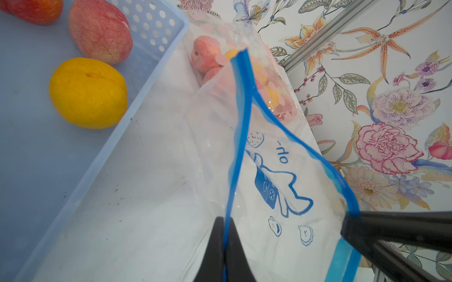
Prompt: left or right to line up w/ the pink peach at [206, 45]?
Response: Confirmed: left.

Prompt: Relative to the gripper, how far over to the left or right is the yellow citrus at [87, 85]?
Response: It's 12.3 centimeters left.

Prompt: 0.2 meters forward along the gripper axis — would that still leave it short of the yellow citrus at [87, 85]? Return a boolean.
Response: false

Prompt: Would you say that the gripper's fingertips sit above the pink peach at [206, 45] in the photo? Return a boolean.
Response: False.

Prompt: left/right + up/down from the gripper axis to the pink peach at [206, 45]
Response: Move the gripper 3.2 centimeters left and 9.8 centimeters up.

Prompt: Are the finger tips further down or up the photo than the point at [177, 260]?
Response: In the photo, the finger tips appear further up.

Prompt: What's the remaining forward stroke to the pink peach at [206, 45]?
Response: 26.4 centimeters along the approach axis.

